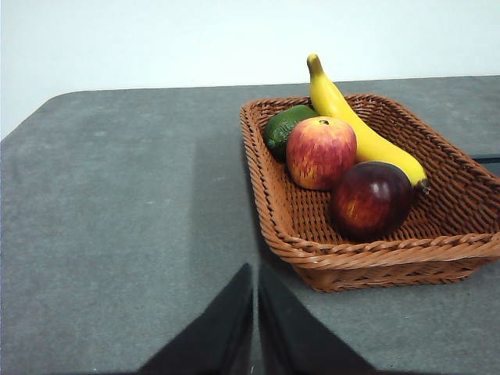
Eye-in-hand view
Starting at the middle of the photo, does the path to the yellow banana head away from or towards the right border?

Towards.

Suppose the yellow banana gets nudged to the right in the picture; would it end up more centred?

No.

